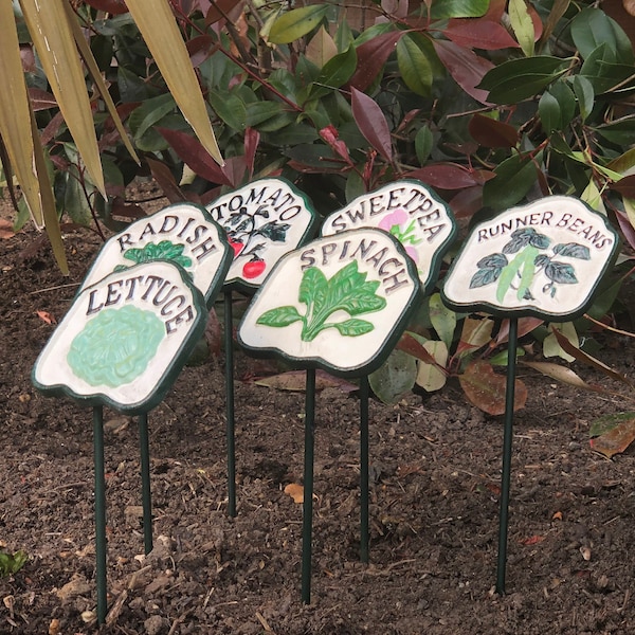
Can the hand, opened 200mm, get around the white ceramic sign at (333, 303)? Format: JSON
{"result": true}
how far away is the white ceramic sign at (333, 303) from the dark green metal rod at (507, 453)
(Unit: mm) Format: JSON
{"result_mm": 142}
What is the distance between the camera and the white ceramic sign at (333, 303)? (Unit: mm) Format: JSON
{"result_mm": 714}
